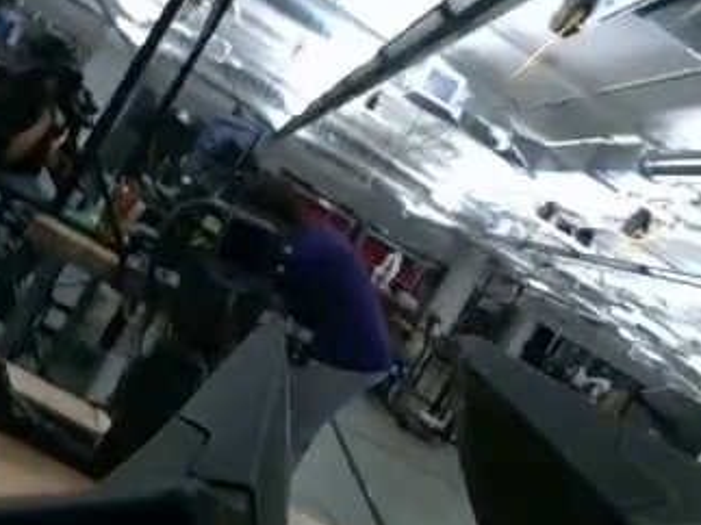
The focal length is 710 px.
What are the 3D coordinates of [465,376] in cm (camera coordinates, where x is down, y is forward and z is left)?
(1.5, 9.6, -1.5)

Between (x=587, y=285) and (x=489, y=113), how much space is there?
5.051ft

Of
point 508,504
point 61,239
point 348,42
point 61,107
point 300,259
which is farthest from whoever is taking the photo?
point 348,42

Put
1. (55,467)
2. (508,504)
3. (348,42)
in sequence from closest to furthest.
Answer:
(508,504), (55,467), (348,42)

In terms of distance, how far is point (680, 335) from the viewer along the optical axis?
5483 millimetres

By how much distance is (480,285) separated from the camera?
5510mm

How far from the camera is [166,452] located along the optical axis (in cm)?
6.7

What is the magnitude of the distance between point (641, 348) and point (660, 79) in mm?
2164

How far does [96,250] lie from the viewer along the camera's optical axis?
202.3 centimetres

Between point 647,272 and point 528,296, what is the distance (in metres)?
0.92

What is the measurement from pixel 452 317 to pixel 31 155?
3759mm

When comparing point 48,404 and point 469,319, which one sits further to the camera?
point 469,319

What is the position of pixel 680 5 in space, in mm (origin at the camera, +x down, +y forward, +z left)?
(-1045, 2919, -1337)

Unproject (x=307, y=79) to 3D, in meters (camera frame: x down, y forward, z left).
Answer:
(-1.406, 5.405, 0.339)

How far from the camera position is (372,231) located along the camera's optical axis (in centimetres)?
546.8

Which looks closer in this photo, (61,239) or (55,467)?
(55,467)

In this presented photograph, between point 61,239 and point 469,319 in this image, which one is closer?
point 61,239

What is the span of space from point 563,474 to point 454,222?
5549mm

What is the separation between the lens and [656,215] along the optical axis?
5445 mm

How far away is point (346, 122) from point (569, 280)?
2.14 m

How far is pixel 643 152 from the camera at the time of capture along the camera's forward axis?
495.3cm

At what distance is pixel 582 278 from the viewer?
5605mm

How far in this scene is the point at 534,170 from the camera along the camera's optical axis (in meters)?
5.53
